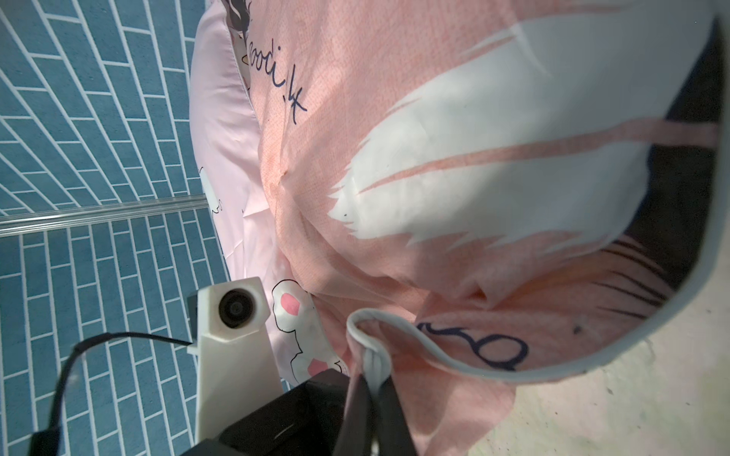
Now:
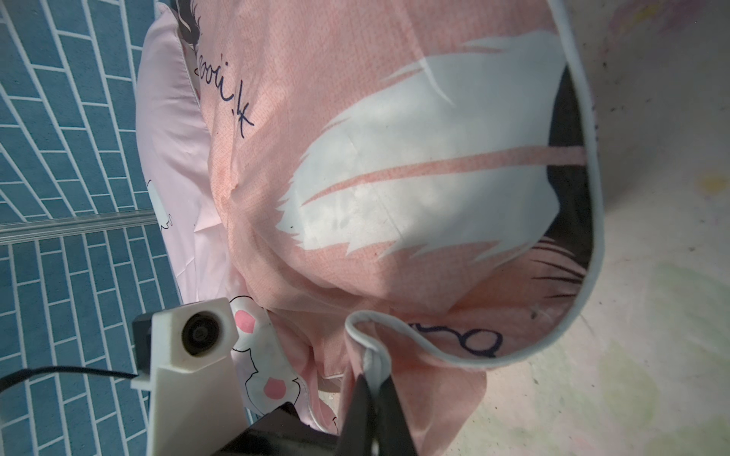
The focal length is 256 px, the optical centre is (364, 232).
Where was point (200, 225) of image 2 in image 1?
[248, 211]
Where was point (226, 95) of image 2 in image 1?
[278, 81]
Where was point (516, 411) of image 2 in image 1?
[581, 419]
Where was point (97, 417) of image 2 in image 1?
[161, 379]
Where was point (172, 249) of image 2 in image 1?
[222, 232]
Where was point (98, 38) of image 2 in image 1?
[156, 32]
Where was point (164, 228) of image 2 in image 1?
[215, 212]
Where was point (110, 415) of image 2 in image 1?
[171, 378]
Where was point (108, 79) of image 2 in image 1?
[165, 71]
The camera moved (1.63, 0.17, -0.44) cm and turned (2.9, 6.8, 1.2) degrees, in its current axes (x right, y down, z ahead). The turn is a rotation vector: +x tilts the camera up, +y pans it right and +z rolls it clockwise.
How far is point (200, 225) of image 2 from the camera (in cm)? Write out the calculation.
In image 1: (248, 211)
Lens distortion: small
Corrected for the turn = (248, 211) rotated by (-2.9, -6.8, -1.2) degrees = (209, 226)
Parallax in x = 209 - 200 = 9 px, too small to triangulate
Depth by eye ≈ 37.4 cm
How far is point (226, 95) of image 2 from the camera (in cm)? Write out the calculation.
In image 1: (278, 81)
Lens distortion: small, but non-square pixels can throw off triangulation
Depth by eye ≈ 21.4 cm
